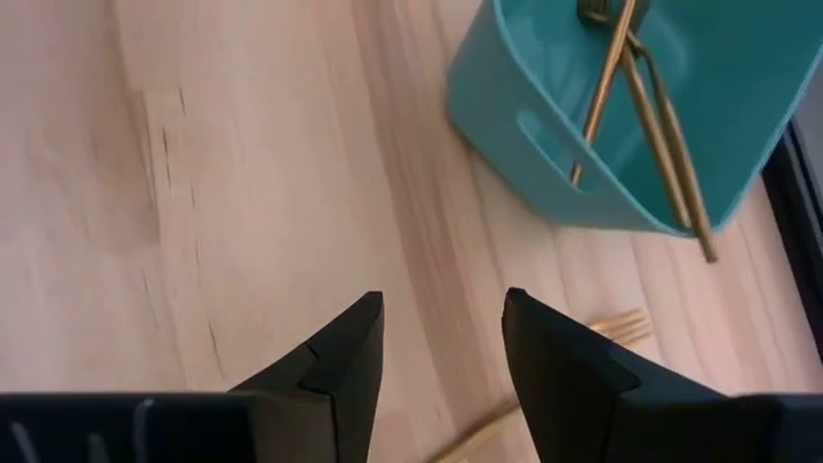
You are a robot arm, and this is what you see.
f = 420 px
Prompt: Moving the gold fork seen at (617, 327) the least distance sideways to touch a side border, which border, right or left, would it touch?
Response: Right

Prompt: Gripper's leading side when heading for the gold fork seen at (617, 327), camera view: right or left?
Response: Right

